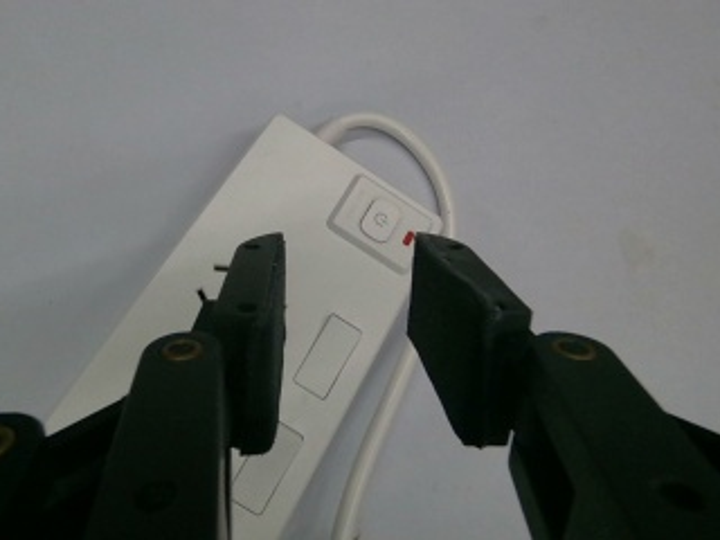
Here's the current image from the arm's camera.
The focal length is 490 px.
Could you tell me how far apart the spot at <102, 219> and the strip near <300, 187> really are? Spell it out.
eighty-three millimetres
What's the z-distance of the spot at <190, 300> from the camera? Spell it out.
one hundred seventy-two millimetres
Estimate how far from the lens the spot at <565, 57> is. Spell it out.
two hundred ninety-four millimetres
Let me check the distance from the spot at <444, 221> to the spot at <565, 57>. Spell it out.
one hundred forty millimetres
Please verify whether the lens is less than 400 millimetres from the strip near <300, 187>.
yes
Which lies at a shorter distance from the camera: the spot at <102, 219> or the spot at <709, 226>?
the spot at <102, 219>
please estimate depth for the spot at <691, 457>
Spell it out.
fifty-nine millimetres
